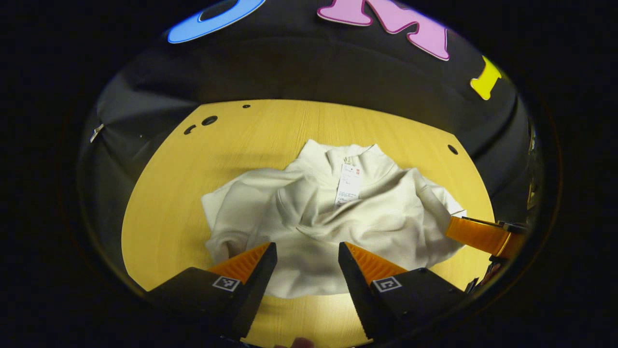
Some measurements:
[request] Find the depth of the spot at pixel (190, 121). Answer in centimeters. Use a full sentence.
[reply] The spot at pixel (190, 121) appears at a camera distance of 37.6 centimeters.
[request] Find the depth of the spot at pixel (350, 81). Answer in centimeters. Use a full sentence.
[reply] The spot at pixel (350, 81) appears at a camera distance of 32.4 centimeters.
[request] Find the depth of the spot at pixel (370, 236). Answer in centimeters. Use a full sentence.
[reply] The spot at pixel (370, 236) appears at a camera distance of 19.9 centimeters.
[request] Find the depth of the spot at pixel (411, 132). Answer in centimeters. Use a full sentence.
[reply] The spot at pixel (411, 132) appears at a camera distance of 37.2 centimeters.
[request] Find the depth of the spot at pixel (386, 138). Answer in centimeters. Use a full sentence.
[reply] The spot at pixel (386, 138) appears at a camera distance of 34.1 centimeters.
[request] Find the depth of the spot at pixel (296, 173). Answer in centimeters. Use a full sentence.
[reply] The spot at pixel (296, 173) appears at a camera distance of 26.5 centimeters.
